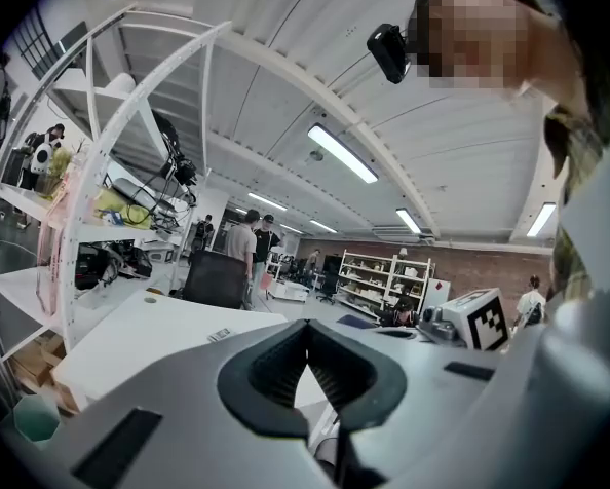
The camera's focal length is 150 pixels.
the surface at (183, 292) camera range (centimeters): 99
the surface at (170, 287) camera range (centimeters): 171
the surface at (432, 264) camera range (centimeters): 351
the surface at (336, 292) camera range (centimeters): 510
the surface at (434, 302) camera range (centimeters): 290
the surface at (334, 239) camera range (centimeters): 599
